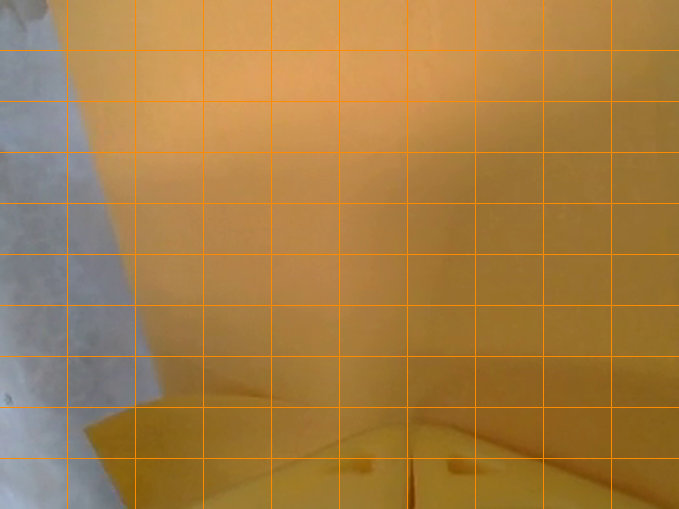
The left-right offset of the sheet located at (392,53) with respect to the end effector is 0.3 cm left.
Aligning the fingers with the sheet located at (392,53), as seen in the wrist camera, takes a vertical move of 4.9 cm up.
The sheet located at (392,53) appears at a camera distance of 8.1 cm.
